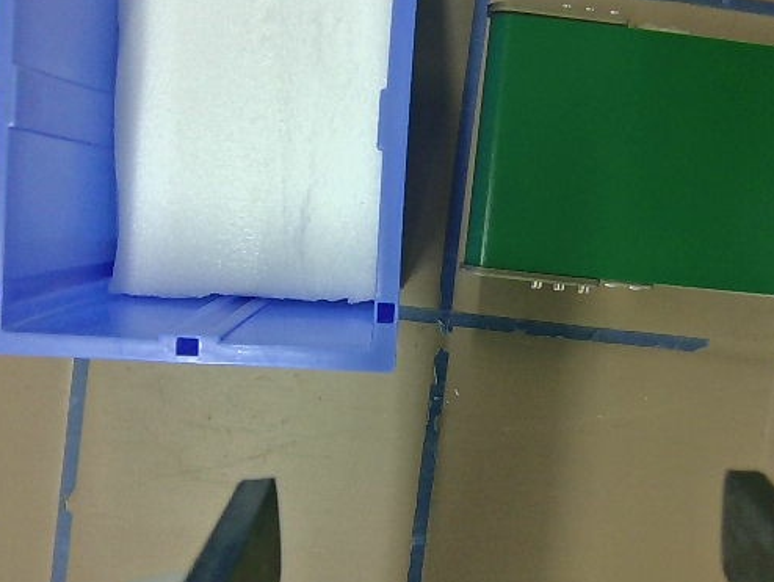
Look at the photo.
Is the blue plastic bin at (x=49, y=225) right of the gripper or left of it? left
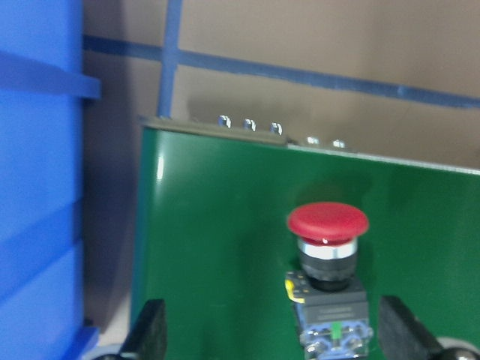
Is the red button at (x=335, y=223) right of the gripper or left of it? right
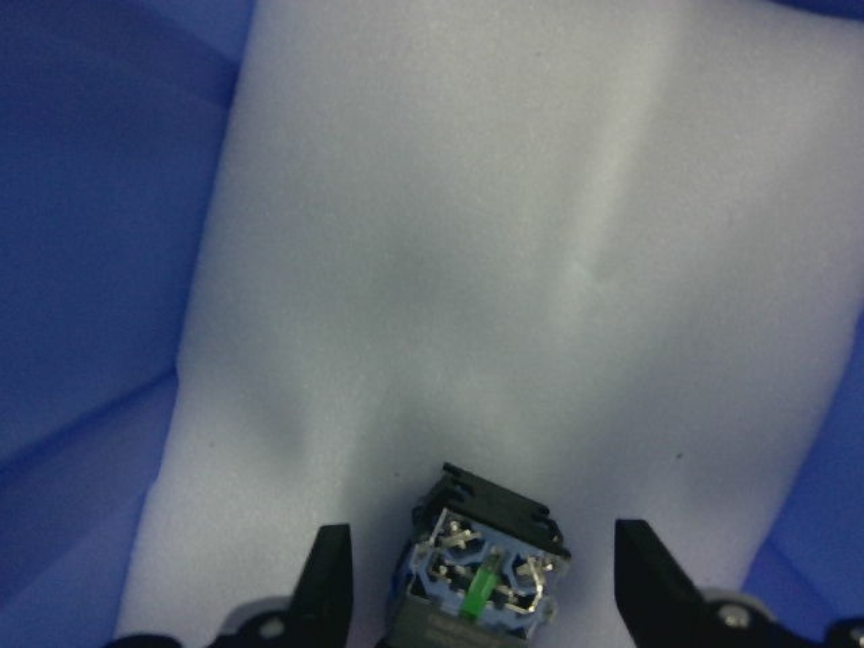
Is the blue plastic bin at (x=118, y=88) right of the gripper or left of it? left
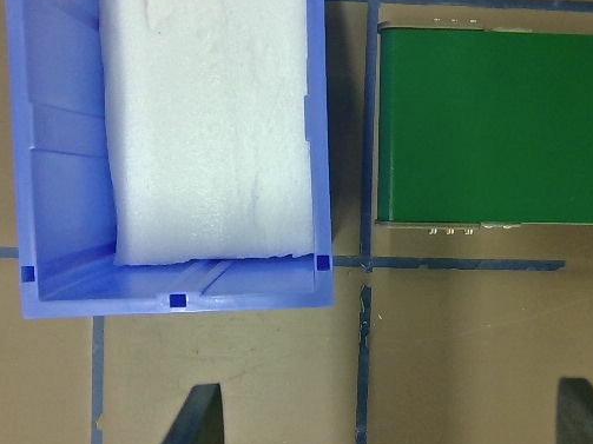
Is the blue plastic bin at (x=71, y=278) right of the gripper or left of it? left
